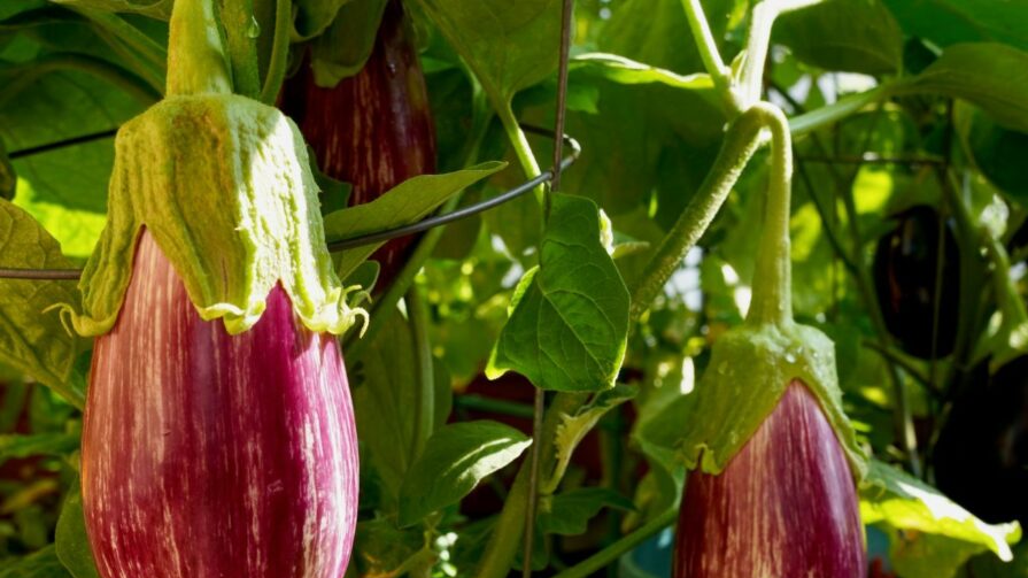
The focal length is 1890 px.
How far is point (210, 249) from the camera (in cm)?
51.0
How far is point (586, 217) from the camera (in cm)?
60.8
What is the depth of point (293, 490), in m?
0.52
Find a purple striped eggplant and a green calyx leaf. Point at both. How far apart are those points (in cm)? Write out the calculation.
Purple striped eggplant: pixel (215, 474), depth ≈ 51.2 cm
Green calyx leaf: pixel (217, 216), depth ≈ 51.0 cm
Offset in the image plane ≈ 6.9 cm
Depth offset = 51.2 - 51.0 = 0.2 cm
Distance = √(offset in the image plane² + depth offset²) = √(6.9² + 0.2²) = 6.9 cm
